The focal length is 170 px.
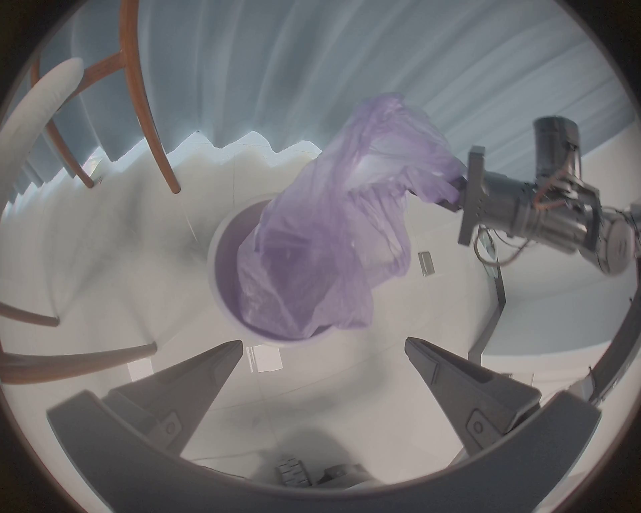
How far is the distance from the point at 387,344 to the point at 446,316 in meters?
0.47

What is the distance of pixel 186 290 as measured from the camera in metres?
0.35

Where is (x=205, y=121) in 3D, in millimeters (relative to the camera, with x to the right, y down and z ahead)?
(-331, -394, 362)

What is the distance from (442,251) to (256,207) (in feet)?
3.35

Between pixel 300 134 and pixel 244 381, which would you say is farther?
pixel 300 134

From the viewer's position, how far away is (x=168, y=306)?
32.1 cm

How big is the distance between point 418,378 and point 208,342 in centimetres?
78.5

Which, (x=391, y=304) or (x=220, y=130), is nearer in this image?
(x=220, y=130)

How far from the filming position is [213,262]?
0.20m

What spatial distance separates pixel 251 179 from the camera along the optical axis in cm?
49.8

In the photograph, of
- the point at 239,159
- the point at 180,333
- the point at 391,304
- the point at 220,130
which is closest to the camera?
the point at 180,333

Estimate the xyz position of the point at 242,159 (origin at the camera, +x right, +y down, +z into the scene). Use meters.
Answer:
(-0.259, -0.323, 0.500)

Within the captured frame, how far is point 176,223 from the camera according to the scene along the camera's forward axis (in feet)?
1.23

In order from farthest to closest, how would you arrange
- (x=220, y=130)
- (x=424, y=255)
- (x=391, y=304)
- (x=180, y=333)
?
(x=424, y=255) > (x=391, y=304) > (x=220, y=130) > (x=180, y=333)

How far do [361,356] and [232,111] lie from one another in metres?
0.81

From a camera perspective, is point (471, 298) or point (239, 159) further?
point (471, 298)

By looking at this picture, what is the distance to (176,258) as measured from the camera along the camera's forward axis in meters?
0.36

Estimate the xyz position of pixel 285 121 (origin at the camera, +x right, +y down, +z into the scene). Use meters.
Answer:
(-0.101, -0.390, 0.416)

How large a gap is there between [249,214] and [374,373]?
60.0cm

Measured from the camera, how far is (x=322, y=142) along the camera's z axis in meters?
0.57

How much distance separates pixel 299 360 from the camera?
0.42 m

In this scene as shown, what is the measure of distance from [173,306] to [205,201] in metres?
0.29

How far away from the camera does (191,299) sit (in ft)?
1.15
